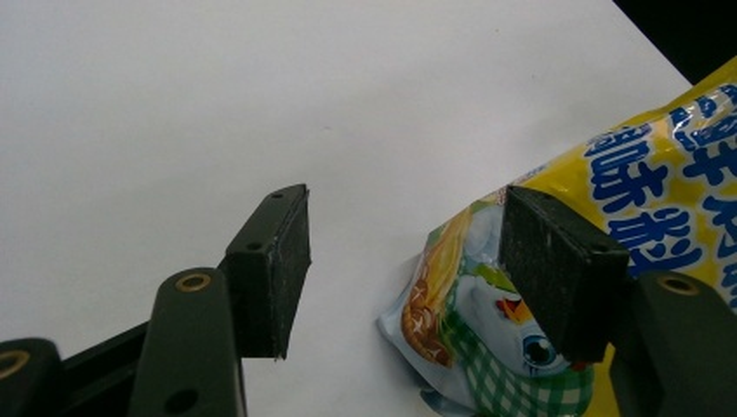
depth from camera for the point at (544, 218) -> 3.3in
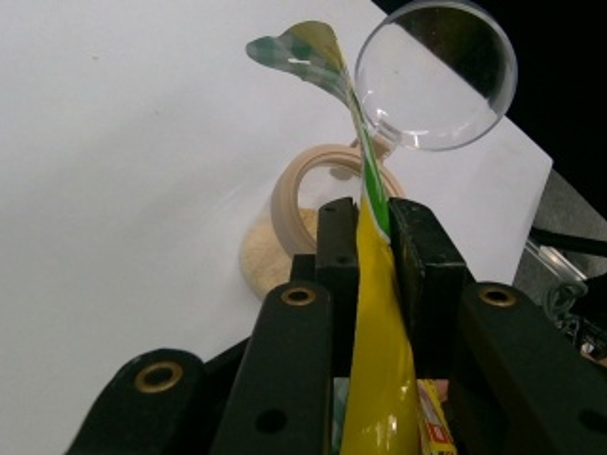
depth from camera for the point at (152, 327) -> 9.9in
